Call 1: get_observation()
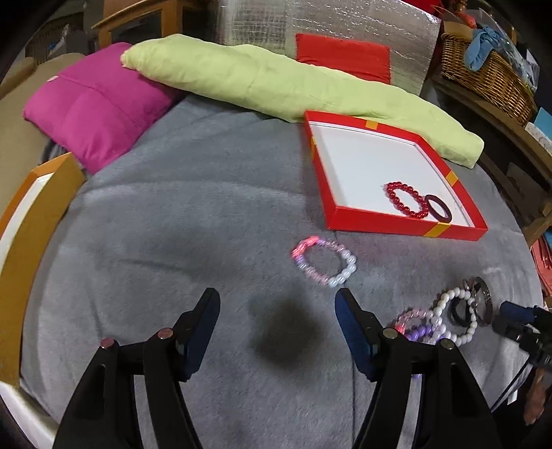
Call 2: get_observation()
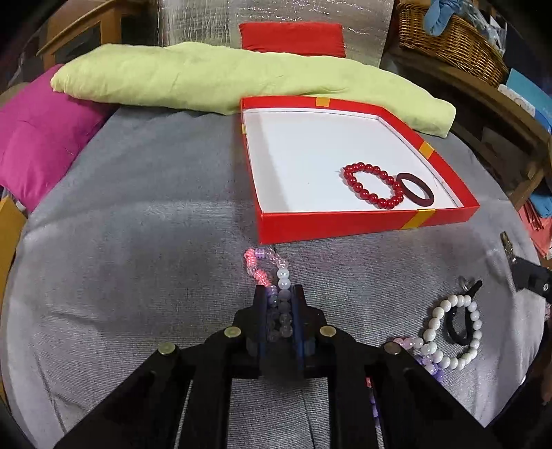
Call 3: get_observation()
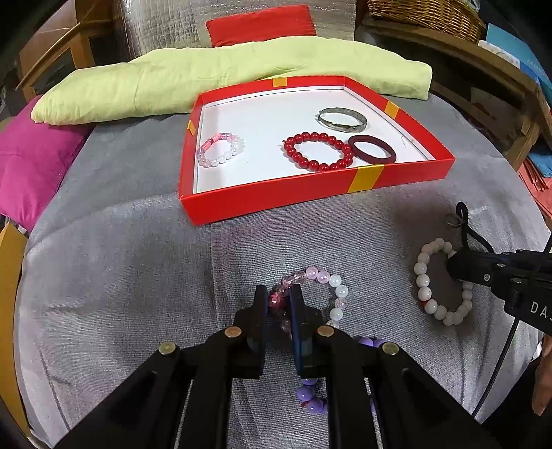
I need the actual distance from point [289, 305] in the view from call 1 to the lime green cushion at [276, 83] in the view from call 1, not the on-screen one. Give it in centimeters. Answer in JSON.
{"estimate_cm": 35.3}

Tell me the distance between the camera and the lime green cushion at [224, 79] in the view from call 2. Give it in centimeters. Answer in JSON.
{"estimate_cm": 25.0}

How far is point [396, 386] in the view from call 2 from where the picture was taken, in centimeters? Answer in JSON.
{"estimate_cm": 4.6}

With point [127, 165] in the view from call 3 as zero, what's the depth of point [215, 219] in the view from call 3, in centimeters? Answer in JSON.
{"estimate_cm": -6.6}

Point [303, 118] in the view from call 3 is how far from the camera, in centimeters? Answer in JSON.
{"estimate_cm": 23.4}

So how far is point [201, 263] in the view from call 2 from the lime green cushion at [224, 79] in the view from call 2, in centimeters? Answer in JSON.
{"estimate_cm": 28.3}

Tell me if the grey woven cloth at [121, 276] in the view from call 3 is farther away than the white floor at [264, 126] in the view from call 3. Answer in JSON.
{"estimate": false}

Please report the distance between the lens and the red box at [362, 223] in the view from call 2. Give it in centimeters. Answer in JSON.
{"estimate_cm": 14.6}

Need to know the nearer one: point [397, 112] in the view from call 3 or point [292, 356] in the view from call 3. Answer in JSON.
{"estimate": "point [292, 356] in the view from call 3"}

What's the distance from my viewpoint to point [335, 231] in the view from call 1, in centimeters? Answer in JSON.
{"estimate_cm": 20.3}

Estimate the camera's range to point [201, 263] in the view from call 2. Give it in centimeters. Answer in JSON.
{"estimate_cm": 13.9}

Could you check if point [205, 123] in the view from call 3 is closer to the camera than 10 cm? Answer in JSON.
{"estimate": false}

